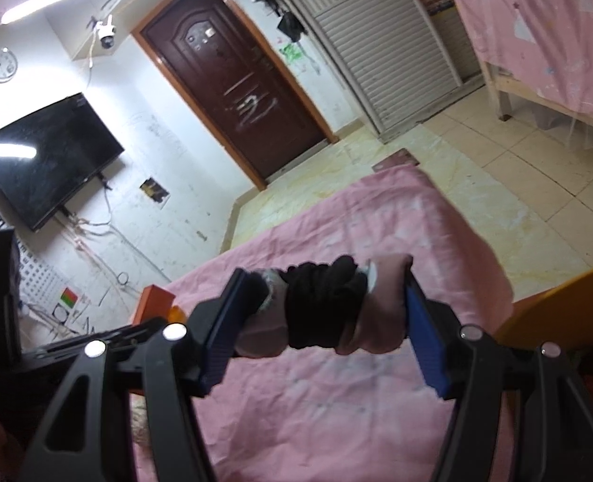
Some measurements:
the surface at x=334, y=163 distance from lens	225 cm
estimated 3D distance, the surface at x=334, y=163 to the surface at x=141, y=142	156 cm
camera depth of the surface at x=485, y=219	102 cm
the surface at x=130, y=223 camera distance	154 cm
